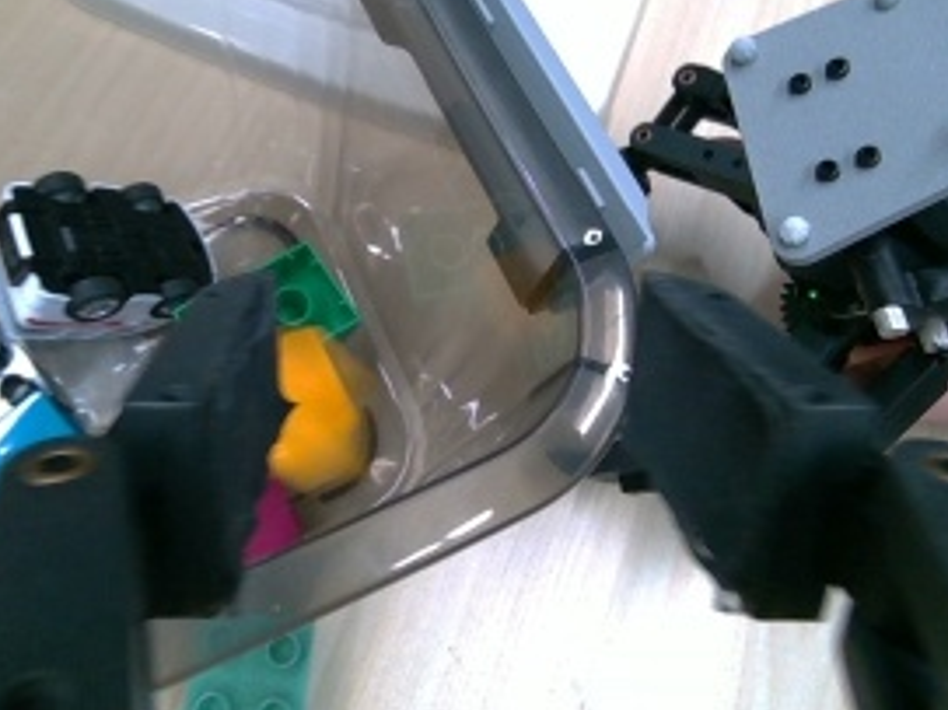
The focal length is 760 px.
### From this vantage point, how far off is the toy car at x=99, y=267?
8.3 inches or so.

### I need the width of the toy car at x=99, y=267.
2.4 inches or so.

